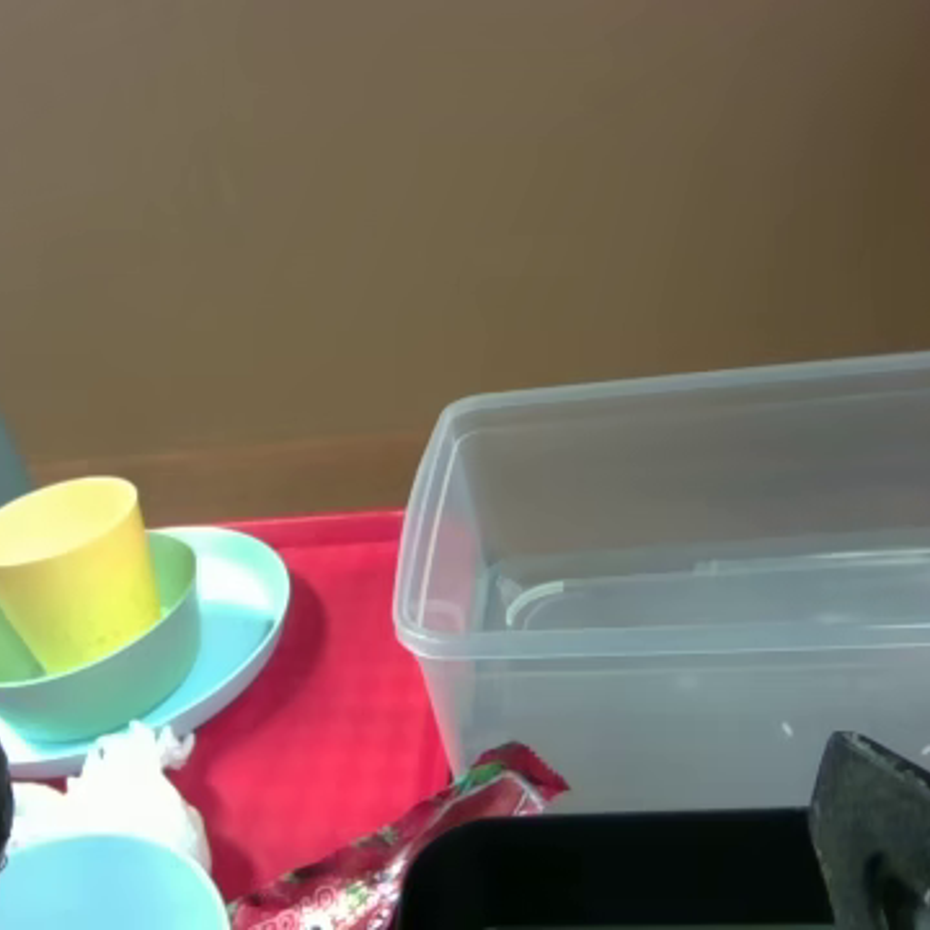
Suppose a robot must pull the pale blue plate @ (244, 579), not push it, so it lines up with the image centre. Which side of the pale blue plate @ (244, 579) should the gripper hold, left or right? right
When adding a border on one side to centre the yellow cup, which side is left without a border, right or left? right
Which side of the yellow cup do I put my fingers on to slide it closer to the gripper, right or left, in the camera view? left
